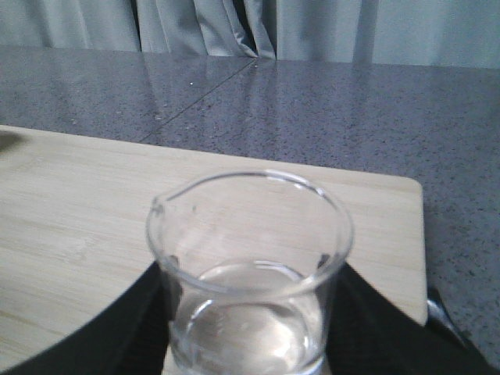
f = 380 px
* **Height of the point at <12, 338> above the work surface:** 0.019m
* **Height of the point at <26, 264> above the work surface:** 0.018m
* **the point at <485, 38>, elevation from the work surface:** 0.037m
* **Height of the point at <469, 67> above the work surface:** 0.000m
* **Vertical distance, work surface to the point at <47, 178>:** 0.017m
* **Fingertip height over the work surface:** 0.044m
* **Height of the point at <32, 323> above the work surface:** 0.019m
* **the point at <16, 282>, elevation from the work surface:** 0.019m
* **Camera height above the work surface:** 0.130m
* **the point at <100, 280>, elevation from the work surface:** 0.019m
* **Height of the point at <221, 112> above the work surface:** 0.000m
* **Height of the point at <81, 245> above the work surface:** 0.018m
